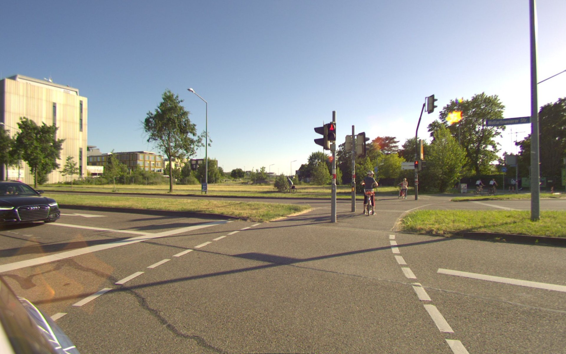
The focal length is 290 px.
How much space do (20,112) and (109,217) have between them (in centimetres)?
7997

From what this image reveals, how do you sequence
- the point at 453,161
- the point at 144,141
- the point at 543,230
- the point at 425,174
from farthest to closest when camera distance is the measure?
the point at 144,141 > the point at 453,161 > the point at 425,174 > the point at 543,230

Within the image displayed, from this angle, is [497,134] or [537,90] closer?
[537,90]

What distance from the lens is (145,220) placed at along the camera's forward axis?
10460 mm

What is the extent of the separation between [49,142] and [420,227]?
5634 centimetres

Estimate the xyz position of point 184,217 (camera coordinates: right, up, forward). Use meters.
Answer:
(-3.51, -1.51, 11.00)

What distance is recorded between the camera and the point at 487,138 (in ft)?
205

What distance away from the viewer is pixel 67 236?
7.79 meters

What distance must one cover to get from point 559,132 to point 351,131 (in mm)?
55246

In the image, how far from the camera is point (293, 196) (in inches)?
1076

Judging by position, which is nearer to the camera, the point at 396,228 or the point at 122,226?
the point at 396,228

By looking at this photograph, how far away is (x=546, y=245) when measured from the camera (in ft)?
19.5

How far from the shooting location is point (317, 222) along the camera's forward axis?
961 cm

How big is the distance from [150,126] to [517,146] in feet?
201

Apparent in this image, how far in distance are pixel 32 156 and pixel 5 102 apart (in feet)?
116

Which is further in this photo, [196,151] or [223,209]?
[196,151]

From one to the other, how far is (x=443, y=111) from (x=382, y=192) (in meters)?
46.1

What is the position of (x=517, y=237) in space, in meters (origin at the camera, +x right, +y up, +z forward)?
(5.17, -1.31, 6.37)

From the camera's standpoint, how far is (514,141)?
178 feet

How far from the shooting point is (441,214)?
9.94 meters

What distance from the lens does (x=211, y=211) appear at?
11.2m

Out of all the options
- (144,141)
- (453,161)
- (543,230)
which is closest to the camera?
(543,230)

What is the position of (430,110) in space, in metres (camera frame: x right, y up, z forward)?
(8.67, 3.62, 16.79)
